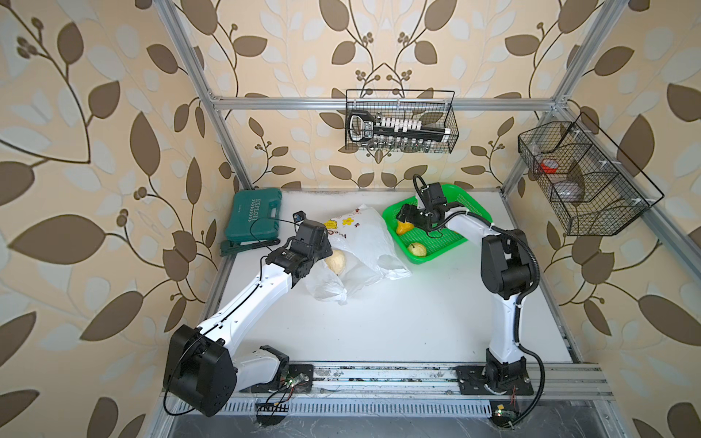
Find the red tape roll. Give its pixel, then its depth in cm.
(550, 166), 82.7 cm
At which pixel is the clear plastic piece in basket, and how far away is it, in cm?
(567, 189), 81.4 cm
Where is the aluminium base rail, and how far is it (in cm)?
(336, 390), 74.4 cm
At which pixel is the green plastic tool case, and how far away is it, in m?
(254, 215), 1.082 m
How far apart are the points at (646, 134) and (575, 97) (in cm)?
31.0
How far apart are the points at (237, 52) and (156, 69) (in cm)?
23.0
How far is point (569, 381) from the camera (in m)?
0.768
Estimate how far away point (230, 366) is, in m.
0.426
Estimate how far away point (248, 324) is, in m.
0.470
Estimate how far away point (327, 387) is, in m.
0.752
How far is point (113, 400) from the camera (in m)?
0.608
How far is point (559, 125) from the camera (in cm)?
93.9
